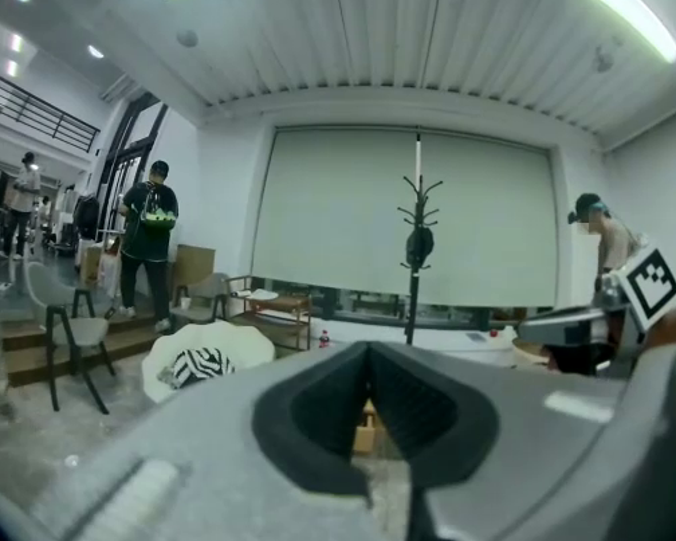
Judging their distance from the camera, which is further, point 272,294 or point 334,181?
point 334,181

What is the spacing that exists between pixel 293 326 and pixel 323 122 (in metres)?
2.160

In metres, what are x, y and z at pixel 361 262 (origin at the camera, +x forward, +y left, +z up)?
(1.950, -0.227, 0.076)

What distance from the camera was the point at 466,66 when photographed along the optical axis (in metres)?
1.035

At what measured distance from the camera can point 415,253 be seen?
1.368 meters

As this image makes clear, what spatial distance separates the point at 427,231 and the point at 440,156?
106.3 cm

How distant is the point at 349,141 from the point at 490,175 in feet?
5.182

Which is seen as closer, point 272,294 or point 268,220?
point 272,294

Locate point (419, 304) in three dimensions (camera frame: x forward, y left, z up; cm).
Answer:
(188.1, -78.1, -34.2)

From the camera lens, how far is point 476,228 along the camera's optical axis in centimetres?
170.0

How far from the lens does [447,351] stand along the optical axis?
62.51 inches

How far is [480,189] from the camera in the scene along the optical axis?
1659 mm

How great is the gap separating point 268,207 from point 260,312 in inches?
43.89

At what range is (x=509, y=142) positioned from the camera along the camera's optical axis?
1.527m

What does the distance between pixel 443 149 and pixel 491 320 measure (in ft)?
6.290

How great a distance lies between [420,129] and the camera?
172.3 centimetres

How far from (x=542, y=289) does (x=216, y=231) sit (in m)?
3.614

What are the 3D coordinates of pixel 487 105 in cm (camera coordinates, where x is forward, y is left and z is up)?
(131.4, -152.0, 166.7)

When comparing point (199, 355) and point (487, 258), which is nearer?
point (199, 355)

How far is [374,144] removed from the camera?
1849 mm

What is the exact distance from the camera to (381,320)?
206.8cm
